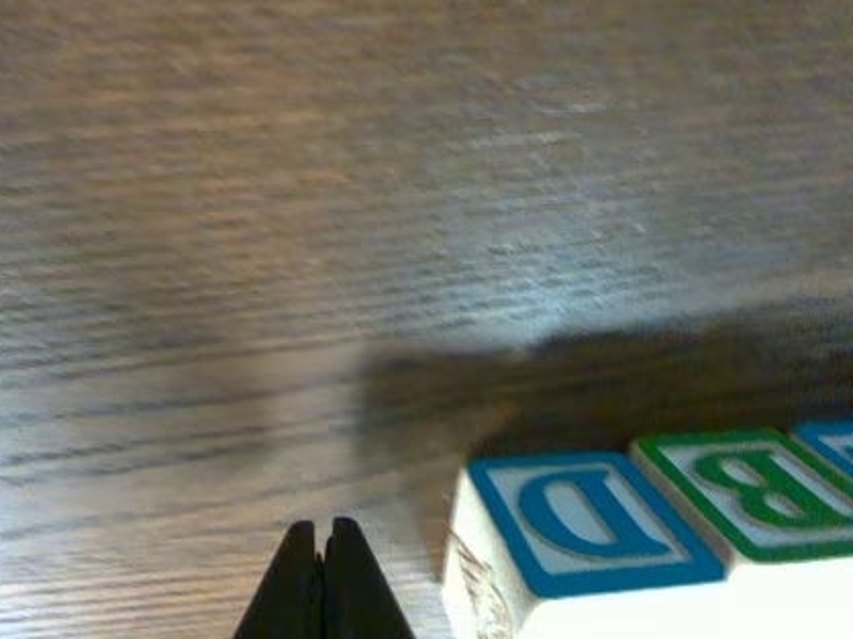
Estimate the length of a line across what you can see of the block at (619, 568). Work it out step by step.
True size ≈ 4.4 cm
Edge pixels: (445, 571), (722, 567)
Apparent size = √((722 − 445)² + (571 − 567)²) = 277 px
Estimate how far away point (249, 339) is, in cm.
9.7
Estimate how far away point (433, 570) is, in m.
0.121
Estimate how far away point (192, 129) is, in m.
0.083
